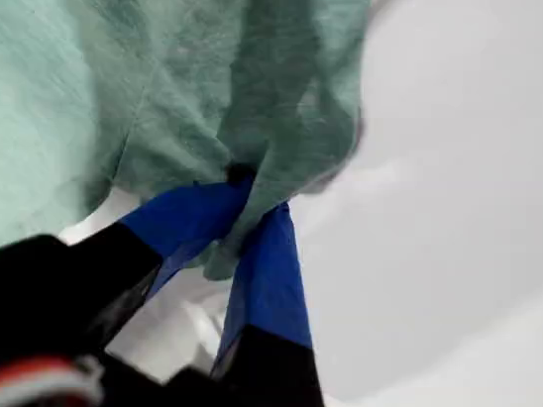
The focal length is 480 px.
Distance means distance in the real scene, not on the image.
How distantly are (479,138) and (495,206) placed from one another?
3.4 centimetres

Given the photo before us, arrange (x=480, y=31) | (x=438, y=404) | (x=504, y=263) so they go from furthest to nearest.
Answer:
(x=438, y=404) > (x=504, y=263) > (x=480, y=31)

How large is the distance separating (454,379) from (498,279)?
0.084m

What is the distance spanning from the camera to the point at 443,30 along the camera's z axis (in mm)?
160

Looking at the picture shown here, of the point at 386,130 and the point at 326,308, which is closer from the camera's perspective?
the point at 386,130

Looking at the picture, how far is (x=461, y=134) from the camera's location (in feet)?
0.600

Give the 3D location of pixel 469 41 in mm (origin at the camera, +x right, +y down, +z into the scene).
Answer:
(63, -52, 161)

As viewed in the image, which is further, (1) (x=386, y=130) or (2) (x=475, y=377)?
(2) (x=475, y=377)

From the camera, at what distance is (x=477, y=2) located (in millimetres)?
154

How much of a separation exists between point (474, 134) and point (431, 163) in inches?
0.73

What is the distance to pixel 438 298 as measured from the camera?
0.788 ft

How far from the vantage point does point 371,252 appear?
22.7 cm

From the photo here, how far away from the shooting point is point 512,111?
17.5 cm

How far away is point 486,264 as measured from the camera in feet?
0.727

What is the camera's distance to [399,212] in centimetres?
21.0

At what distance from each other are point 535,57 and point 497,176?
0.047 meters

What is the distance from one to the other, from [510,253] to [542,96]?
0.243 ft

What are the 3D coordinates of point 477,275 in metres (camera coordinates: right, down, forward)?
(0.094, 0.033, 0.226)

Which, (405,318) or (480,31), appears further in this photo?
(405,318)

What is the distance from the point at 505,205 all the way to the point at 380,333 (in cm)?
10.0

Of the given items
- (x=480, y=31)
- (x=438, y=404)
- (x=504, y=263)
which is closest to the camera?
(x=480, y=31)

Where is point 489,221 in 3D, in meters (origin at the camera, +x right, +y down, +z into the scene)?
(0.090, 0.007, 0.206)

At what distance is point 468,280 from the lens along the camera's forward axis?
229 mm
